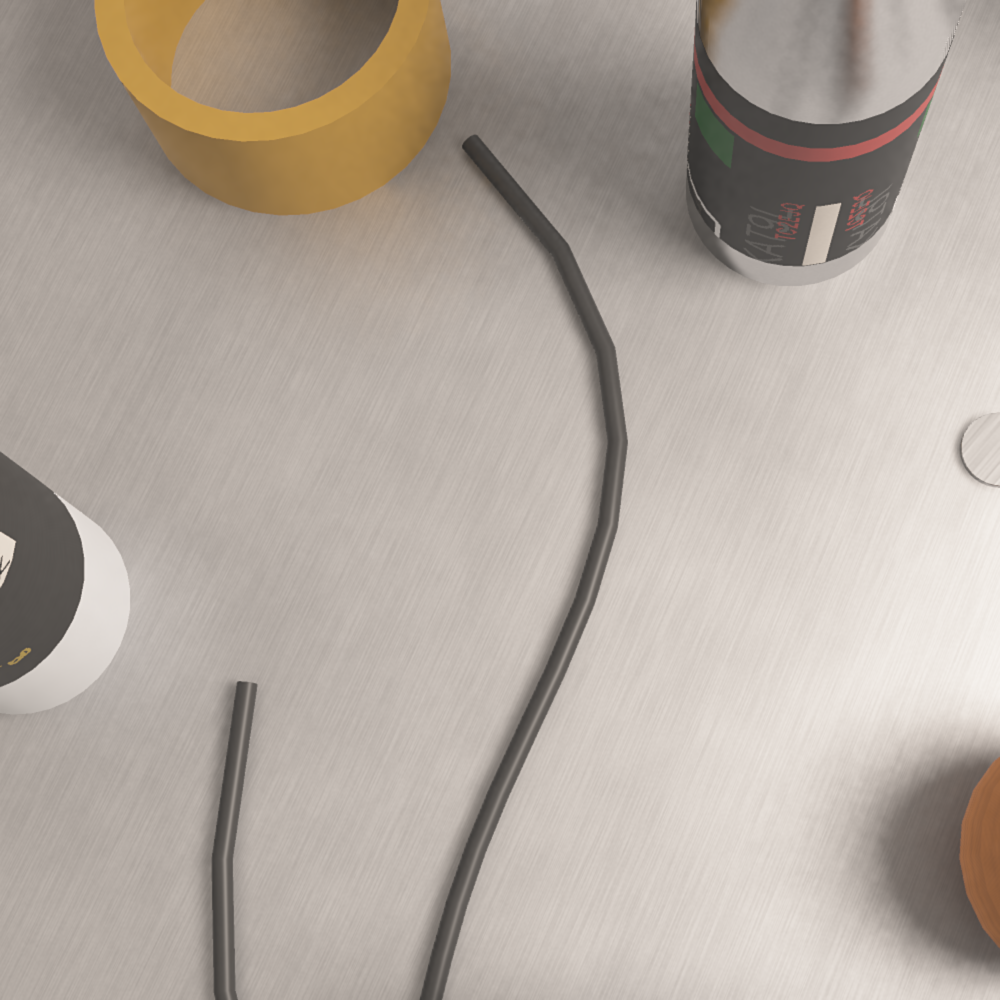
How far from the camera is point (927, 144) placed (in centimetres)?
48.3

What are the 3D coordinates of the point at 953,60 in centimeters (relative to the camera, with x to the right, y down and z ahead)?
(13.0, -12.6, 48.9)

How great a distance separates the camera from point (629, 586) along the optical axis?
0.459 metres

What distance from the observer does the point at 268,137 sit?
44.7 centimetres

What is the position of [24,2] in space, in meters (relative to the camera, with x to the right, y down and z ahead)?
(-0.145, -0.151, 0.518)

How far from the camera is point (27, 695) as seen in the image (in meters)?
0.442

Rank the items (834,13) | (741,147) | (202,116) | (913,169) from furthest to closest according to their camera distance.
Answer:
(913,169) > (202,116) > (741,147) > (834,13)

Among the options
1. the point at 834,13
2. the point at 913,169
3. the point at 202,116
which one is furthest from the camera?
the point at 913,169

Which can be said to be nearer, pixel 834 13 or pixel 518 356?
pixel 834 13

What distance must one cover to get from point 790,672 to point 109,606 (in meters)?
0.181

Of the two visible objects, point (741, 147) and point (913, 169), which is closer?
point (741, 147)

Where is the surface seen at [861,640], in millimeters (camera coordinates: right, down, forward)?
(96, 37, 450)

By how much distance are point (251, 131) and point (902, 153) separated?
0.549 ft

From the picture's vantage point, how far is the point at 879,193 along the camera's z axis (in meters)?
0.430

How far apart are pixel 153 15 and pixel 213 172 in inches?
2.09

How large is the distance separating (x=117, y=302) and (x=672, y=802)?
21.2cm

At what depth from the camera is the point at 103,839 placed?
0.454 metres

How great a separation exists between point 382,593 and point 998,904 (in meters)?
0.177

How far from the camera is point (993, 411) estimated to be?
18.22 inches

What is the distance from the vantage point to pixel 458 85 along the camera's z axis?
50.0 cm

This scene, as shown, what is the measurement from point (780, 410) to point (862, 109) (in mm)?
111

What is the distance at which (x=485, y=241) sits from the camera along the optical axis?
487mm

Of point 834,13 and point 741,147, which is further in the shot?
point 741,147
